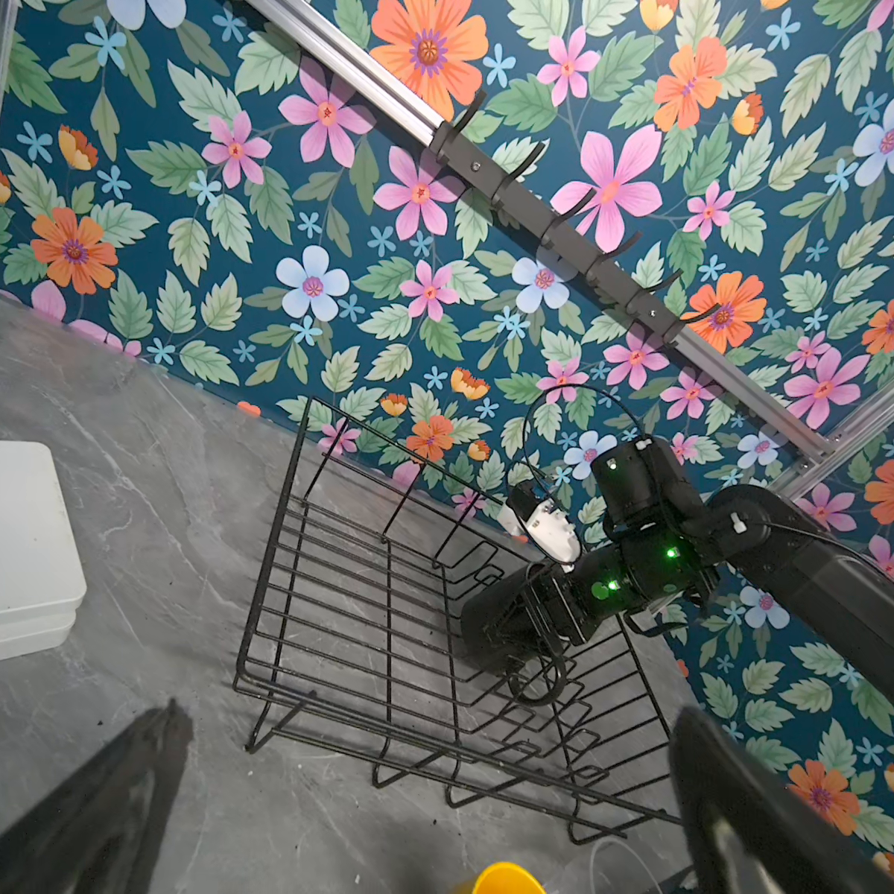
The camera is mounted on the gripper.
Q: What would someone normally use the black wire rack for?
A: Drying or holding dishes
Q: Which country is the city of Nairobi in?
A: Nairobi is in Kenya.
Q: What distance along the pointing axis separates the jaws from the black mug at pixel column 491, row 626? Use a full sentence.
A: The approach-axis offset between the TCP and the black mug at pixel column 491, row 626 is 12.3 in.
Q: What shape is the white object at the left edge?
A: Boxy with rounded corners
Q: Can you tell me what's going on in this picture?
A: A black robot arm reaches into a wire rack on a grey marbled surface, in front of dark blue floral wallpaper.
